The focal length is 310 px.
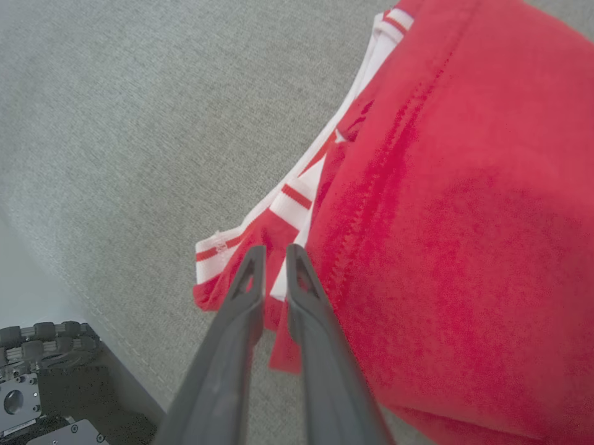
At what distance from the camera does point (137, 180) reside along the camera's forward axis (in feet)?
0.540

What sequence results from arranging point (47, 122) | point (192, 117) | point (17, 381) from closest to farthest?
1. point (192, 117)
2. point (47, 122)
3. point (17, 381)

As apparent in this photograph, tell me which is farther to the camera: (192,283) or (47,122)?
(47,122)

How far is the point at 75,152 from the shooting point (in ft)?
0.590

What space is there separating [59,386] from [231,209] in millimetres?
379

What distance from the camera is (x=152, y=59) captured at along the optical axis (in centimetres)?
18.4

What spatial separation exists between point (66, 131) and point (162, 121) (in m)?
0.071

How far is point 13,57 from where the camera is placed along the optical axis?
217 mm

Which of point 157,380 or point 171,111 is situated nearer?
point 157,380

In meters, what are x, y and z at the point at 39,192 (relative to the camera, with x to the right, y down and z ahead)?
(-0.162, -0.019, 0.182)

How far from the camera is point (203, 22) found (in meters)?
0.186

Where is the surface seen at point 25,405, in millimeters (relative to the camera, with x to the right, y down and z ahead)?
(-305, 205, 300)

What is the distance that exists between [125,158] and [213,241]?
85 mm

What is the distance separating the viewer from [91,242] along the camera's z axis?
0.163 m

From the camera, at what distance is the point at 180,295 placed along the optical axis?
145 mm

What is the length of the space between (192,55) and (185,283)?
0.431 feet

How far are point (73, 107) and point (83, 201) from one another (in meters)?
0.066

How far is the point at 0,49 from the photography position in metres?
0.224

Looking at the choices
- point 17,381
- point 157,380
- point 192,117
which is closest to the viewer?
point 157,380

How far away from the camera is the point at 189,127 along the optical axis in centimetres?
16.6

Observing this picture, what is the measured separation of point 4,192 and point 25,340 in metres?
0.246

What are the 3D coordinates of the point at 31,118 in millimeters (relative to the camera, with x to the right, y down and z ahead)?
(-178, -70, 197)

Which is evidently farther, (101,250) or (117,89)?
(117,89)
